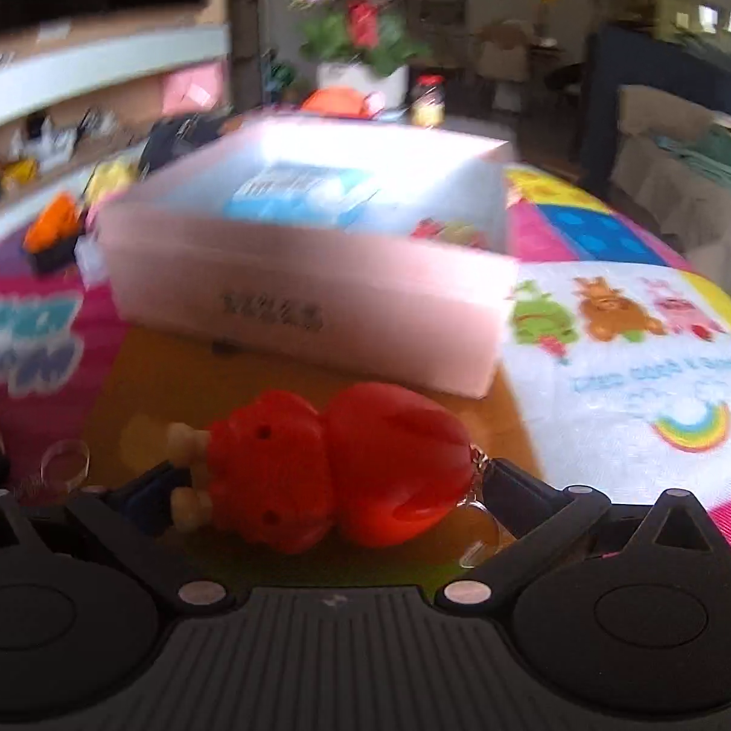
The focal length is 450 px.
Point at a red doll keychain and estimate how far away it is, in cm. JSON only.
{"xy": [377, 465], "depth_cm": 10.2}
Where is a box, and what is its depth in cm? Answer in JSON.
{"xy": [347, 244], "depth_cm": 16.4}
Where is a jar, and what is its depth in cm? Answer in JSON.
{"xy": [427, 95], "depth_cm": 109.8}
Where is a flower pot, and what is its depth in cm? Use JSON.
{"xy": [354, 75], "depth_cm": 105.4}
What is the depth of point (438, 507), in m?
0.104
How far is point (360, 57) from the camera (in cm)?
104.2
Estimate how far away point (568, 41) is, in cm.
302.9
